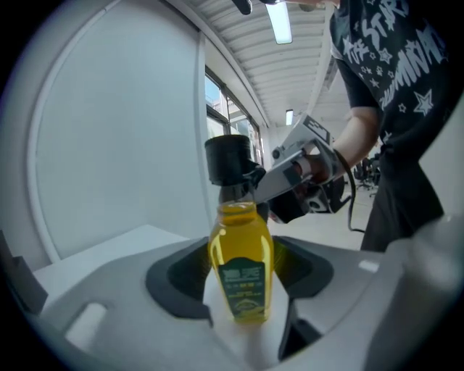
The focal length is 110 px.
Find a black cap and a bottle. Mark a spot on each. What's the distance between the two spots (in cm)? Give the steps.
Black cap: at (228, 152), depth: about 7.7 cm
Bottle: at (241, 246), depth: about 8.0 cm
Offset in the image plane: about 7.4 cm
Depth offset = 8.0 - 7.7 = 0.3 cm
Distance = sqrt(offset in the image plane^2 + depth offset^2) = sqrt(7.4^2 + 0.3^2) = 7.4 cm
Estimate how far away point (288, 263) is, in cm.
7.4
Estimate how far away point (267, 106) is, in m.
2.661
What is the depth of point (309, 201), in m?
0.148
